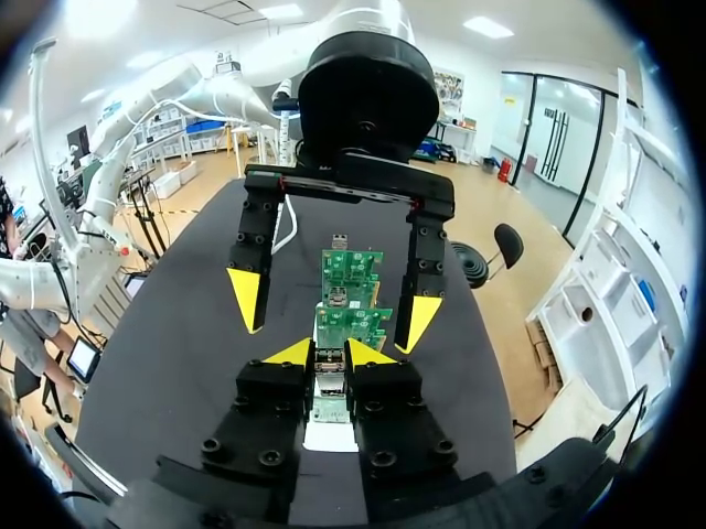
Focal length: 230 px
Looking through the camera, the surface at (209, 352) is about 28.6 cm away.
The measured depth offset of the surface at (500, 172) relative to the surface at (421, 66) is 325.6 cm.
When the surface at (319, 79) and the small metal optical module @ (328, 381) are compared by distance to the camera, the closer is the surface at (319, 79).
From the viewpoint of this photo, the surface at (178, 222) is 196.3 cm away.
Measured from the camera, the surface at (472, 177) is 315.9 cm away.
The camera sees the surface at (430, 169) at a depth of 322.4 cm.
